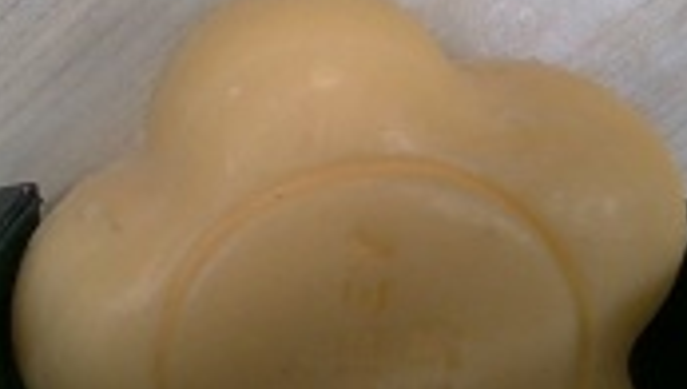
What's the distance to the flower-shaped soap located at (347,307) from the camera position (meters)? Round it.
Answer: 0.07 meters
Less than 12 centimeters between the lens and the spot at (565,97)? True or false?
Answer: true
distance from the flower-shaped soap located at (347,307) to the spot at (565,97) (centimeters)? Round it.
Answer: 3 centimeters
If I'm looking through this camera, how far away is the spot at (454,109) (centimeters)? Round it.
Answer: 8 centimeters
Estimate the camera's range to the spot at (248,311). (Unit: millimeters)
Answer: 72 millimeters
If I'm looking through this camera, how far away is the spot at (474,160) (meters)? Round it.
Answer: 0.07 meters
